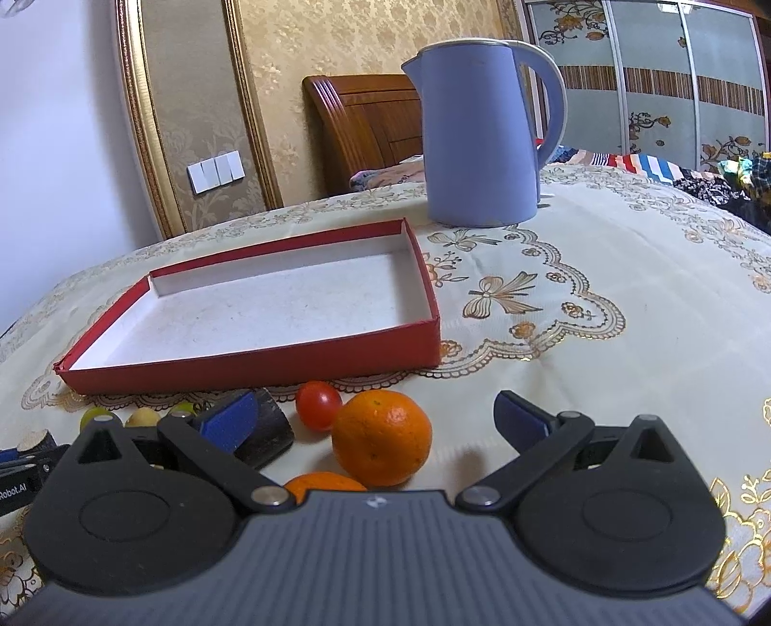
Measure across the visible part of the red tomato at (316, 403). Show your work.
Physical span ≈ 2.5 cm
Edges: (306, 426), (327, 383)
Apparent span = √((327 − 306)² + (426 − 383)²) = 48 px
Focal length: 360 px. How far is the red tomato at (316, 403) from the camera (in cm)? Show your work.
Distance from the camera = focal length × physical span / apparent span = 360 × 2.5 / 48 = 18.8 cm
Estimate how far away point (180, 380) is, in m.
0.213
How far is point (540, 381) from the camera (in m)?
0.182
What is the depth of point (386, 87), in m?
1.321
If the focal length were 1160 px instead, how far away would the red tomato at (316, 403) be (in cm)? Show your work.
Distance from the camera = focal length × physical span / apparent span = 1160 × 2.5 / 48 = 60.4 cm
